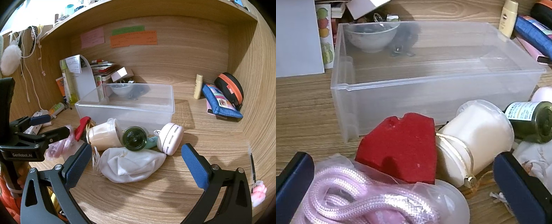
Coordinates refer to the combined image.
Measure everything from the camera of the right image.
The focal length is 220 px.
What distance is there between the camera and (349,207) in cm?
13.5

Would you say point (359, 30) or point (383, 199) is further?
point (359, 30)

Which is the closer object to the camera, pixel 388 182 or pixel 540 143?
pixel 388 182

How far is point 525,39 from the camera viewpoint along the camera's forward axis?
1.428ft

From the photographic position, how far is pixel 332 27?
11.79 inches

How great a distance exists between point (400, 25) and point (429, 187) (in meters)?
0.256

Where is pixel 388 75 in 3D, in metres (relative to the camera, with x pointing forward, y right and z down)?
(0.327, -0.040, -0.055)

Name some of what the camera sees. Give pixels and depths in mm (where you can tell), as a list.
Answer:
- white jar [474,135]: 180 mm
- clear plastic bin [439,82]
- bagged pink rope [368,220]
- bowl [372,37]: 321 mm
- red sponge-like block [400,142]: 172 mm
- dark green jar [531,116]: 182 mm

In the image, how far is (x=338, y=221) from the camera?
134mm

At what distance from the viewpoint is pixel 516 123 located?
19.8cm

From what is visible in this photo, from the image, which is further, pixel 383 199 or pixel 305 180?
pixel 383 199

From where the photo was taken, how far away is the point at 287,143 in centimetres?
21.9

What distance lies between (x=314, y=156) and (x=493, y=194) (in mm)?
189

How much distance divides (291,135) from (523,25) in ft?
1.626

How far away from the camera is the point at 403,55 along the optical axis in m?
0.364

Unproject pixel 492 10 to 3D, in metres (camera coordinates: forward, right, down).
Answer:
(0.454, 0.194, -0.240)

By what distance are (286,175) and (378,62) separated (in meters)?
0.296

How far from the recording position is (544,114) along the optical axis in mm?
182
